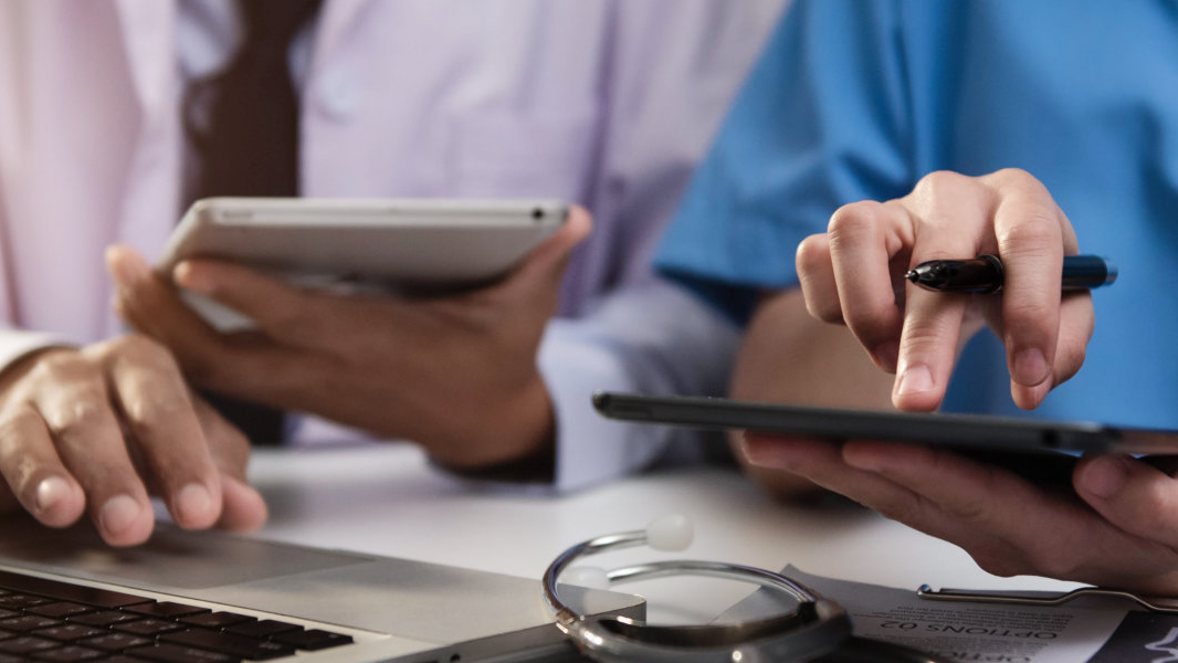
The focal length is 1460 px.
1. Please tell me the depth of the metal clipboard clip seen at column 1102, row 593 as seen from the camera. In cm, please.
It's 54.9 centimeters away.
2. What's the z-distance of the black pen seen at column 994, row 275 from the camera? In cm, please.
Around 60.1 centimeters.
3. Is distance camera to the silver tablet seen at column 364, row 241 smaller than 40 centimeters?
No
4. So how far away from us is the point at column 796, row 193 in this picture? In cm, please.
98.3 centimeters or so.
5. Is the separation between the point at column 771, row 246 and the camera under 44 centimeters?
No
6. What's the depth of the point at column 711, row 233 in this frame? In cm, please.
103.4 centimeters, roughly.
